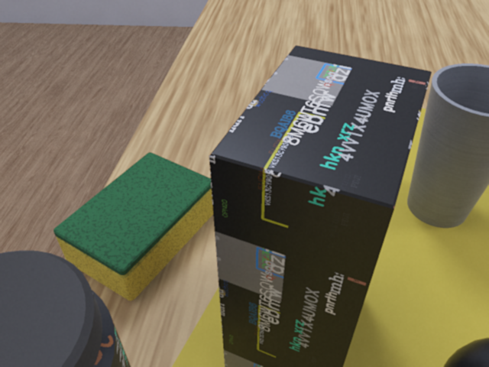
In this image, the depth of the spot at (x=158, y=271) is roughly 12 inches.
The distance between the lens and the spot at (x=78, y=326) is 5 inches.
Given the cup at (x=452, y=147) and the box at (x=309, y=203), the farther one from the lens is the cup.
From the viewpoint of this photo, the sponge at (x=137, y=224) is 12 inches away.
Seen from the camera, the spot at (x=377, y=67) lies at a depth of 8 inches.
